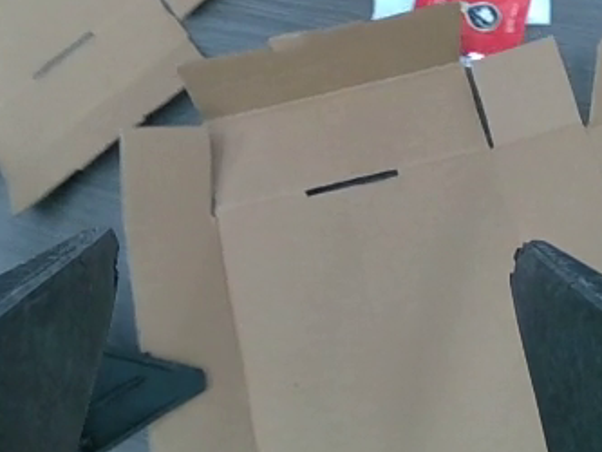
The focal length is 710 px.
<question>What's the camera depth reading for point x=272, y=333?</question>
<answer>45.7 centimeters.</answer>
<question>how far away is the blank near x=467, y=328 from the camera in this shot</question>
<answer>42.5 centimeters.</answer>
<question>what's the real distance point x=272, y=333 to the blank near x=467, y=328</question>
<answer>12.2 centimeters.</answer>
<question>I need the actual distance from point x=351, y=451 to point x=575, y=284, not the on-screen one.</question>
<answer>33.4 centimeters.</answer>
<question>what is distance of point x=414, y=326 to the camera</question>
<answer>43.4 centimeters.</answer>
